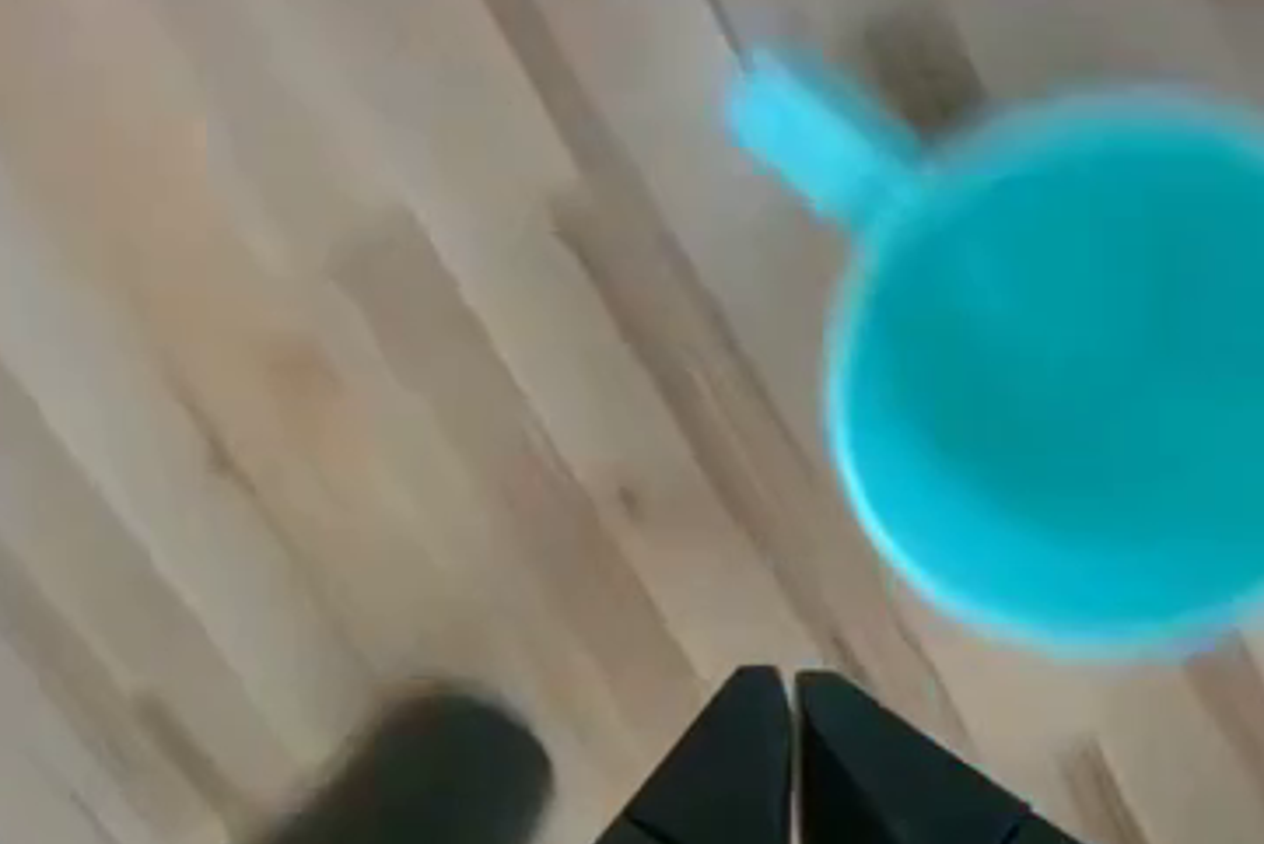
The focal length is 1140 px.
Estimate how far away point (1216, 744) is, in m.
0.29
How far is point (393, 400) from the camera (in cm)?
30.4
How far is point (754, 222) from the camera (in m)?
0.27
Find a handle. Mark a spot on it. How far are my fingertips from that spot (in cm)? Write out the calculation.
Where the fingertips would meet: pixel (822, 721), depth ≈ 10.9 cm
Handle: pixel (807, 120), depth ≈ 24.9 cm
Forward = object depth − fingertip depth = 24.9 − 10.9 = 14.0 cm
Right of the fingertips ≈ 1.0 cm
Down from the fingertips ≈ -10.7 cm
Distance = √(forward² + right² + down²) = √(14.0² + 1.0² + (-10.7)²) = 17.6 cm
